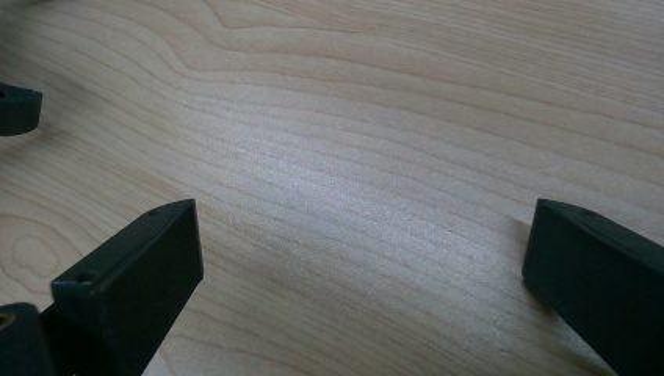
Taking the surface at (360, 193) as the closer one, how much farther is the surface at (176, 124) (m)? 0.024 meters.
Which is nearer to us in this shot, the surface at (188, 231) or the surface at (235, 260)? The surface at (188, 231).
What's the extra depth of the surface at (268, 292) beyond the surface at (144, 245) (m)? 0.041 meters.
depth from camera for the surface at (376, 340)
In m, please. 0.097 meters.
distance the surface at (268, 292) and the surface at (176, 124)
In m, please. 0.078 meters.
